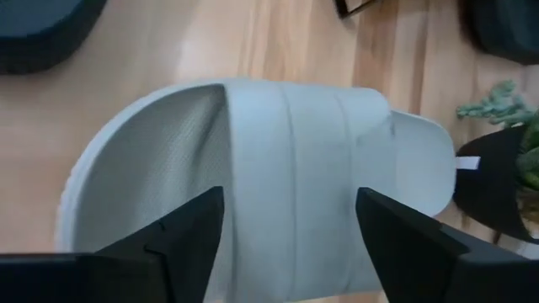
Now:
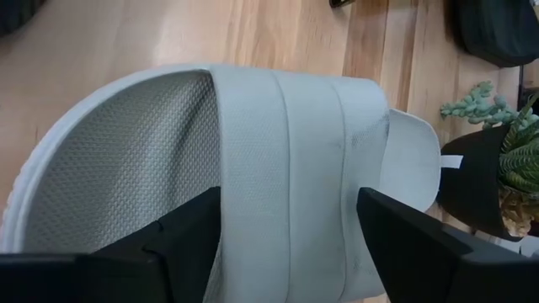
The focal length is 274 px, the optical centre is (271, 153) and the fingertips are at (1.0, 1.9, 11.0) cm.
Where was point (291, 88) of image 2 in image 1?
[295, 99]
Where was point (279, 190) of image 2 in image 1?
[285, 190]
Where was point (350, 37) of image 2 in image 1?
[359, 45]
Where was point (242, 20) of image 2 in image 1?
[254, 37]
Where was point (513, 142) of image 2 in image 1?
[531, 143]
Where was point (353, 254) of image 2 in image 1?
[358, 249]
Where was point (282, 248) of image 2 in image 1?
[288, 244]
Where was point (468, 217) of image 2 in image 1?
[487, 219]
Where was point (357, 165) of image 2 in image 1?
[359, 165]
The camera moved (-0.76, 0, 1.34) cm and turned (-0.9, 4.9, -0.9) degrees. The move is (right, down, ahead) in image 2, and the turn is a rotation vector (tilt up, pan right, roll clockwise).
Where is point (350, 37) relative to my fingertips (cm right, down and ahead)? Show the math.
Same point in image 1: (359, 45)
Lens distortion: small
Corrected for the turn = (359, 45) rotated by (0.9, -4.9, 0.9) degrees = (336, 44)
Disparity in x = 336 - 350 = -14 px
Pixels from centre = 336 - 271 = 65 px
Depth = (focal length * move right - pixels from centre * move ahead) / disparity = (274 * (-0.76) - 65 * 1.34) / (-14) = (-208.24 - 87.1) / (-14) = -295.34 / (-14) = 21.1 cm
Right of the camera = (x - centre x) * depth / focal length = (350 - 271) * 21.1 / 274 = 6.1 cm
Down from the camera = (y - centre y) * depth / focal length = (37 - 153) * 21.1 / 274 = -8.9 cm
From the fingertips = (right, down, depth) - fingertips = (6.1, -8.9, 21.1) - (1.0, 1.9, 11.0) = (5.1, -10.8, 10.1) cm
Is that point where the fingertips would close? no
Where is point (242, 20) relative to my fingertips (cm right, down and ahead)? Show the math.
Same point in image 1: (254, 37)
Lens distortion: small
Corrected for the turn = (254, 37) rotated by (0.9, -4.9, 0.9) degrees = (232, 30)
Disparity in x = 232 - 242 = -10 px
Pixels from centre = 232 - 271 = -39 px
Depth = (focal length * move right - pixels from centre * move ahead) / disparity = (274 * (-0.76) - (-39) * 1.34) / (-10) = (-208.24 - (-52.26)) / (-10) = -155.98 / (-10) = 15.6 cm
Right of the camera = (x - centre x) * depth / focal length = (242 - 271) * 15.6 / 274 = -1.7 cm
Down from the camera = (y - centre y) * depth / focal length = (20 - 153) * 15.6 / 274 = -7.6 cm
From the fingertips = (right, down, depth) - fingertips = (-1.7, -7.6, 15.6) - (1.0, 1.9, 11.0) = (-2.7, -9.5, 4.6) cm
Is that point where the fingertips would close? no
